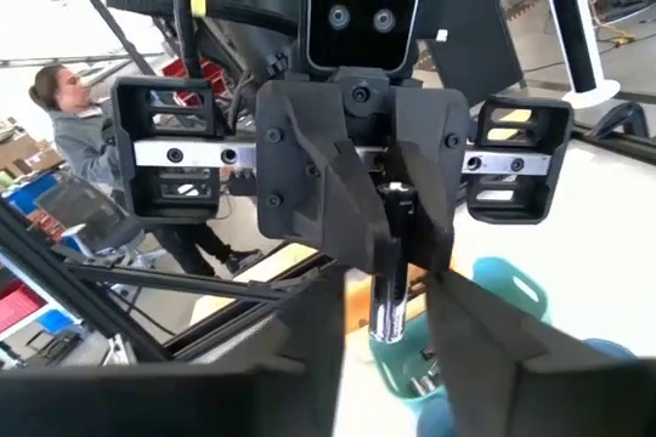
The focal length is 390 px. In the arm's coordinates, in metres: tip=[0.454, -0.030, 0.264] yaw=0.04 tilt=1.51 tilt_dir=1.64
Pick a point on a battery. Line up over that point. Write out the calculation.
Battery: at (385, 273)
Going straight down, the gripper lands at: (384, 284)
Offset right in the picture ≈ 0.002 m
Offset up in the picture ≈ -0.001 m
Picture right, in the arm's axes = (cos(yaw), sin(yaw)) = (cos(0.04), sin(0.04)) = (0.999, 0.040)
Picture up, in the arm's axes = (-sin(yaw), cos(yaw)) = (-0.040, 0.999)
Move = offset right × picture right + offset up × picture up = 0.002 × (0.999, 0.040) + (-0.001) × (-0.040, 0.999) = (0.002, -0.001) m
Target = tip + move = (0.454, -0.030) + (0.002, -0.001) = (0.456, -0.031) m
Distance to move = √(0.002² + (-0.001)²) = 0.002 m
Lined up already (within 0.02 m)? 0.002 < 0.02, so yes
